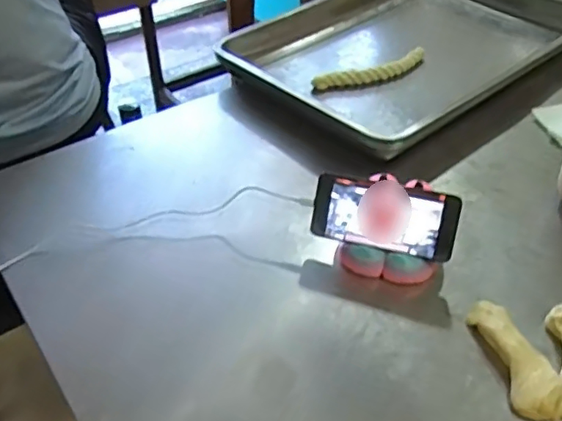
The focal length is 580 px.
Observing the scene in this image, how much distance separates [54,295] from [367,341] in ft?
1.103

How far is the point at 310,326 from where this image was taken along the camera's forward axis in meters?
0.617

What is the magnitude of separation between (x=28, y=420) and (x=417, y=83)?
1.084 m

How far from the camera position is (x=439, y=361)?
57.4 cm

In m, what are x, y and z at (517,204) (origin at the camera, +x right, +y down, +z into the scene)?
(0.314, -0.007, 0.755)

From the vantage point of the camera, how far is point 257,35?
3.485ft

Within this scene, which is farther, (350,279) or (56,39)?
(56,39)

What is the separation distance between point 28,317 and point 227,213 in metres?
0.252

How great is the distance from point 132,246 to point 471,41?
2.584 feet

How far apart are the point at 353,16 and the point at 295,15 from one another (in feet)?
0.460

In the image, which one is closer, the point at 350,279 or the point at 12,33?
the point at 350,279

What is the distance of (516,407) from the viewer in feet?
1.752

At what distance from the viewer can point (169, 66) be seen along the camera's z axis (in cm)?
279.0

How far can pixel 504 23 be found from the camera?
116.8 centimetres

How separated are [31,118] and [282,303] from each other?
2.213ft

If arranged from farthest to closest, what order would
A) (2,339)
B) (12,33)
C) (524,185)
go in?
(2,339) > (12,33) > (524,185)

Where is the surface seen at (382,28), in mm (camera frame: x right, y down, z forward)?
(206, -370, 1173)

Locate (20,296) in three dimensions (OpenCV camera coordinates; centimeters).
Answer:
(-28.5, 9.4, 64.1)

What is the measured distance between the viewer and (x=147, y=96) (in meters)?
2.667

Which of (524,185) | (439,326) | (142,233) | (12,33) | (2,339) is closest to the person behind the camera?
(439,326)

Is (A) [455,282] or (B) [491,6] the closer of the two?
(A) [455,282]

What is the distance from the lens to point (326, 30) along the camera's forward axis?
113.1cm

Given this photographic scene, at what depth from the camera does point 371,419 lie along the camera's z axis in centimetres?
52.9
